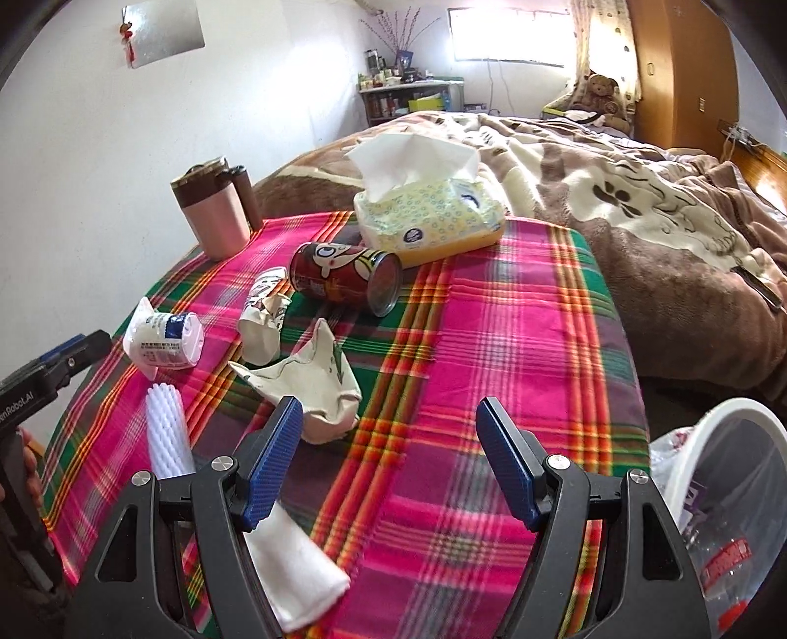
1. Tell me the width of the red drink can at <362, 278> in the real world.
About 4.5 cm.
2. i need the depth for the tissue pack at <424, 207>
About 25.4 cm.
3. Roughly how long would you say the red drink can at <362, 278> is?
About 9.2 cm.
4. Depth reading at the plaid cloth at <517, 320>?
About 21.2 cm.
